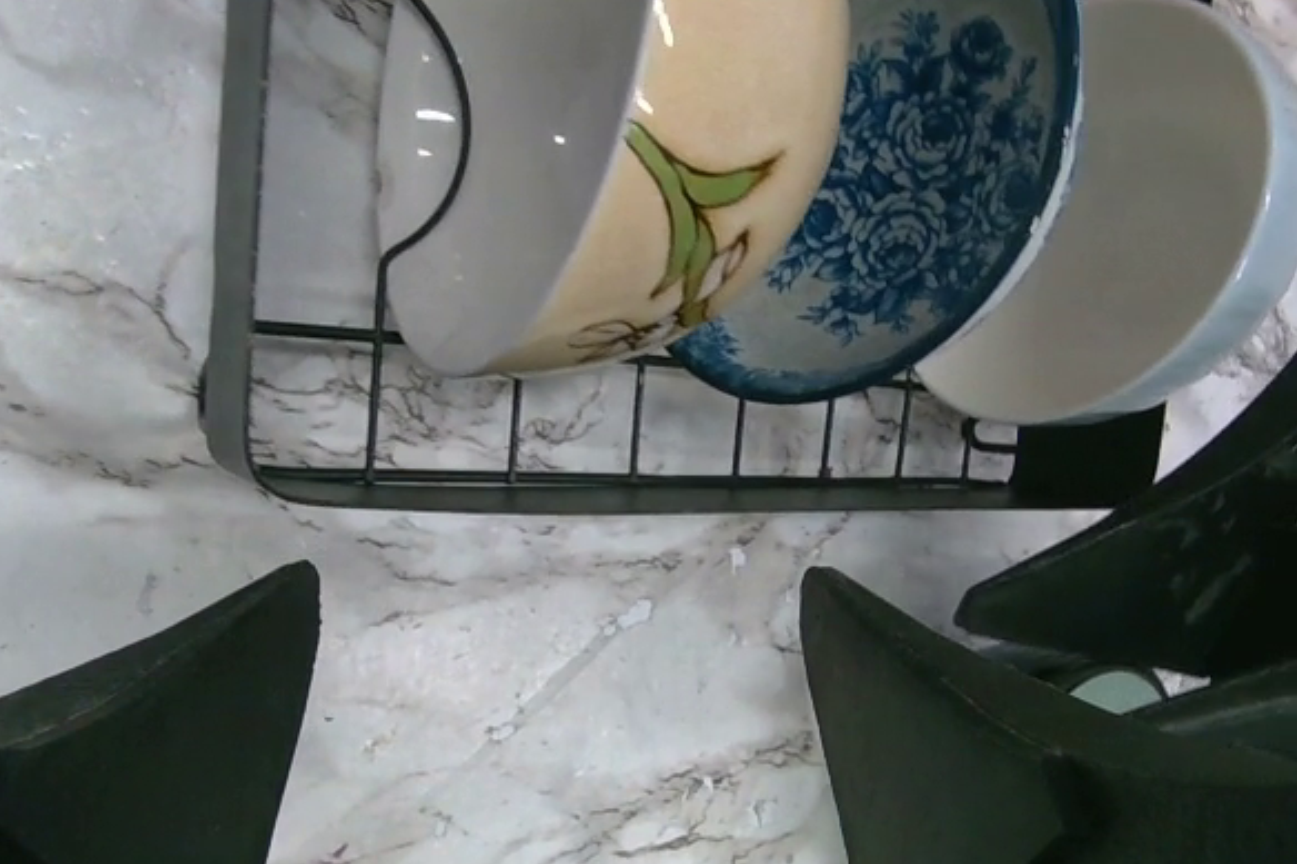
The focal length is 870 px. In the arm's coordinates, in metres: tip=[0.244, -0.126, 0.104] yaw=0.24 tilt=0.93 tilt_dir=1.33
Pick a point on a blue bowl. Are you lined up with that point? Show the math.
Blue bowl: at (978, 54)
Spot straight below the gripper: (387, 521)
Error right in the picture: about 0.093 m
Error up in the picture: about 0.103 m
Picture right, in the arm's axes = (cos(yaw), sin(yaw)) = (cos(0.24), sin(0.24)) = (0.971, 0.238)
Picture up, in the arm's axes = (-sin(yaw), cos(yaw)) = (-0.238, 0.971)
Move = error right * picture right + error up * picture up = 0.093 * (0.971, 0.238) + 0.103 * (-0.238, 0.971) = (0.066, 0.122) m
New position = tip + move = (0.244, -0.126) + (0.066, 0.122) = (0.310, -0.004) m
Distance to move = sqrt(0.066^2 + 0.122^2) = 0.139 m
Lined up (within 0.02 m)? 0.139 >= 0.02, so no
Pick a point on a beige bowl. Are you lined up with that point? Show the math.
Beige bowl: at (658, 76)
Spot straight below the gripper: (387, 521)
Error right in the picture: about -0.002 m
Error up in the picture: about 0.075 m
Picture right, in the arm's axes = (cos(yaw), sin(yaw)) = (cos(0.24), sin(0.24)) = (0.971, 0.238)
Picture up, in the arm's axes = (-sin(yaw), cos(yaw)) = (-0.238, 0.971)
Move = error right * picture right + error up * picture up = -0.002 * (0.971, 0.238) + 0.075 * (-0.238, 0.971) = (-0.020, 0.072) m
New position = tip + move = (0.244, -0.126) + (-0.020, 0.072) = (0.224, -0.054) m
Distance to move = sqrt((-0.020)^2 + 0.072^2) = 0.075 m
Lined up (within 0.02 m)? 0.075 >= 0.02, so no
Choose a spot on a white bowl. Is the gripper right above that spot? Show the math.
White bowl: at (1171, 252)
Spot straight below the gripper: (387, 521)
Error right in the picture: about 0.171 m
Error up in the picture: about 0.069 m
Picture right, in the arm's axes = (cos(yaw), sin(yaw)) = (cos(0.24), sin(0.24)) = (0.971, 0.238)
Picture up, in the arm's axes = (-sin(yaw), cos(yaw)) = (-0.238, 0.971)
Move = error right * picture right + error up * picture up = 0.171 * (0.971, 0.238) + 0.069 * (-0.238, 0.971) = (0.150, 0.108) m
New position = tip + move = (0.244, -0.126) + (0.150, 0.108) = (0.394, -0.018) m
Distance to move = sqrt(0.150^2 + 0.108^2) = 0.185 m
Lined up (within 0.02 m)? 0.185 >= 0.02, so no
